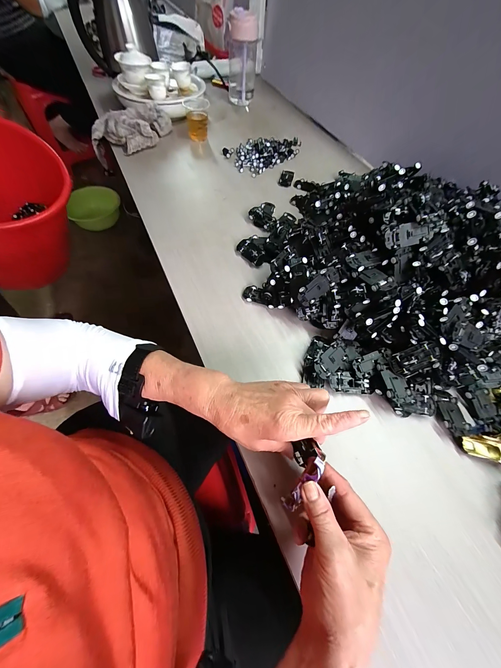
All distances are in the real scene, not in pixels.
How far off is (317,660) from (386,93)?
1.84 meters

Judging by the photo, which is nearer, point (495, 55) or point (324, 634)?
point (324, 634)

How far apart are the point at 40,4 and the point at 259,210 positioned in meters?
1.27

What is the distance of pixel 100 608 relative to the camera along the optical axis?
0.16m

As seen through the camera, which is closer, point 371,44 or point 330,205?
point 330,205

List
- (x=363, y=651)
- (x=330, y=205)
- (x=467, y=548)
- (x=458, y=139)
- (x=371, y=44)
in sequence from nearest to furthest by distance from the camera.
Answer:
1. (x=363, y=651)
2. (x=467, y=548)
3. (x=330, y=205)
4. (x=371, y=44)
5. (x=458, y=139)

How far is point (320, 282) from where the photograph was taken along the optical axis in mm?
357

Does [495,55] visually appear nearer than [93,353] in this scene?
No

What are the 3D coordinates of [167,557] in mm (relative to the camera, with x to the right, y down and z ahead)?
(-81, 216, 241)

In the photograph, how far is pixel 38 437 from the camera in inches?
7.32

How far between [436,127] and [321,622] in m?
1.96

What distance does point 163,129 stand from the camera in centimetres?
61.7

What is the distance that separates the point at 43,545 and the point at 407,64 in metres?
1.82

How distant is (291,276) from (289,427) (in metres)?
0.23

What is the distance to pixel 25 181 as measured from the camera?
0.68 metres

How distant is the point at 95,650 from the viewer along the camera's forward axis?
148mm

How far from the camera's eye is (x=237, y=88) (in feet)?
2.52

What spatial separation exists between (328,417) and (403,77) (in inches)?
65.78

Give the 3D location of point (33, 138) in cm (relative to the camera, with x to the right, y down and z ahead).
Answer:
(-52.4, -47.2, 59.0)

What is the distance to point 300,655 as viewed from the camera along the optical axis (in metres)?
0.20

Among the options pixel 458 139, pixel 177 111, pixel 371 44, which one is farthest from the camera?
pixel 458 139

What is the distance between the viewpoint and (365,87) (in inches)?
45.83

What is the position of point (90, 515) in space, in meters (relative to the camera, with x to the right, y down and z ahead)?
(-0.119, 0.135, 0.184)
